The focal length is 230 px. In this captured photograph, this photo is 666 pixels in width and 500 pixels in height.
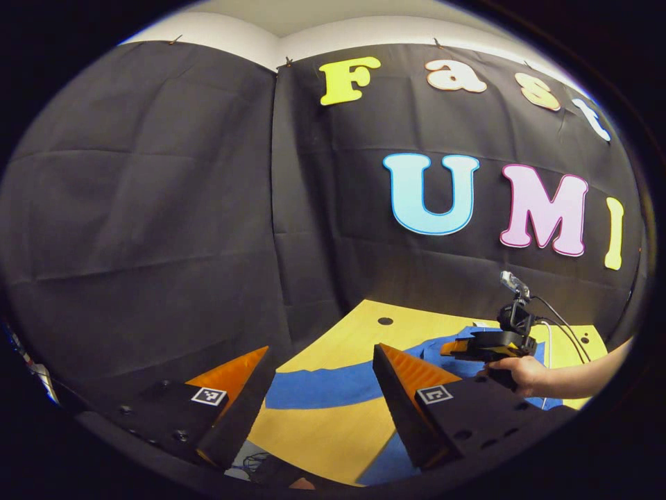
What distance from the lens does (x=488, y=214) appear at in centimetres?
59.4

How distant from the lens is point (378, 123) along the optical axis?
70.1 centimetres

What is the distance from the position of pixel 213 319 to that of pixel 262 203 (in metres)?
0.54

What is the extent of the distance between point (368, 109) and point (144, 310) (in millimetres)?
1139

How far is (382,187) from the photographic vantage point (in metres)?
0.77

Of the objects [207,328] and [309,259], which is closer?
[207,328]

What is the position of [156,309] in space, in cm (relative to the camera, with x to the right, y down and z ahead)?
(-56.4, 21.3, 52.1)

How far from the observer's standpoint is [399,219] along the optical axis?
76.9 centimetres

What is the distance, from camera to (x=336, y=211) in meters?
0.90

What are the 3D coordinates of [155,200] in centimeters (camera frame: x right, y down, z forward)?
(-56.3, -18.6, 52.7)

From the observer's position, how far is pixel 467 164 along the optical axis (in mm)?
588

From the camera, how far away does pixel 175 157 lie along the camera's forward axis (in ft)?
1.84

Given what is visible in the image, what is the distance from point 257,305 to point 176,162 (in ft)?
2.24

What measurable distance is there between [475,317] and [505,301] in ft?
0.46

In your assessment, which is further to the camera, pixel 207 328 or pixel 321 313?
pixel 321 313

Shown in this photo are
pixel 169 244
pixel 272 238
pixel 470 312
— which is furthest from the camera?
pixel 272 238

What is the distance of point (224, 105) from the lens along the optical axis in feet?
2.18

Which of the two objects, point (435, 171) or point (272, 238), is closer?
point (435, 171)

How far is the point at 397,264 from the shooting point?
0.82 metres

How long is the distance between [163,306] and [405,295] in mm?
882

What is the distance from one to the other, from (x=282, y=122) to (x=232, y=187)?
45.1cm

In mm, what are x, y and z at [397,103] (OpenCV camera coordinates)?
(246, -621, 636)

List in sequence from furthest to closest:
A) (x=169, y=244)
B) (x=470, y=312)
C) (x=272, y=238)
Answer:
(x=272, y=238) → (x=470, y=312) → (x=169, y=244)
